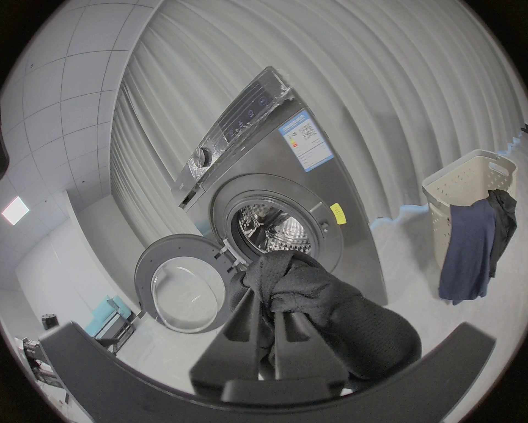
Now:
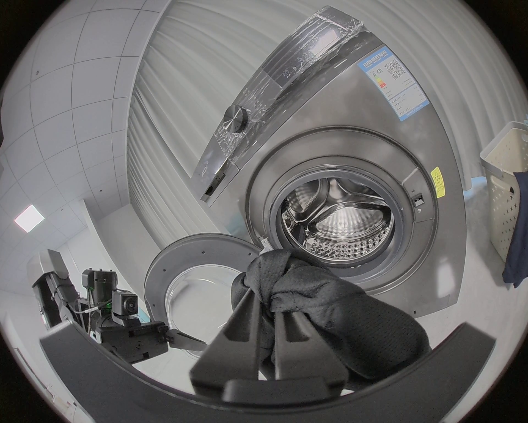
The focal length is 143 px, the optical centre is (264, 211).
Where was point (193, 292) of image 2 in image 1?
[172, 277]
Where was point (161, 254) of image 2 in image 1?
[149, 248]
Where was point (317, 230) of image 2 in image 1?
[275, 231]
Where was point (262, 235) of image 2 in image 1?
[224, 236]
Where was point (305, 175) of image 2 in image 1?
[247, 200]
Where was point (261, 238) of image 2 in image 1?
[223, 239]
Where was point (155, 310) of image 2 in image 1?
[143, 292]
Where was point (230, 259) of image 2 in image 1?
[199, 253]
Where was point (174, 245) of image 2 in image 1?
[159, 242]
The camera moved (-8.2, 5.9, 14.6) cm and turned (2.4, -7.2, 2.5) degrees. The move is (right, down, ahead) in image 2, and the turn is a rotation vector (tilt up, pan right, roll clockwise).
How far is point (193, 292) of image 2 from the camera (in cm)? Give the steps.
In image 1: (172, 277)
Lens distortion: too large to triangulate
Depth by eye: about 33.2 cm
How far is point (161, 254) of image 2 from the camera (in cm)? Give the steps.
In image 1: (149, 248)
Lens distortion: too large to triangulate
Depth by eye: about 33.8 cm
